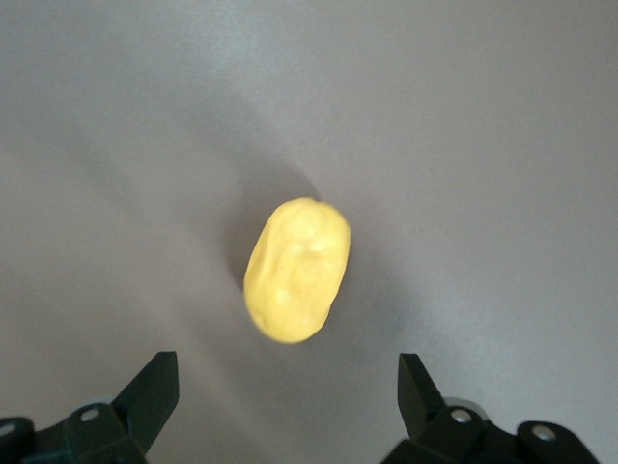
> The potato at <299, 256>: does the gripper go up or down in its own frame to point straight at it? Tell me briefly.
You'd move up.
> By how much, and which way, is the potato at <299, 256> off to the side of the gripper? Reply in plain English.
4 mm to the right to line up with the potato at <299, 256>.
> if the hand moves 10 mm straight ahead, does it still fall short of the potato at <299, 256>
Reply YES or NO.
YES.
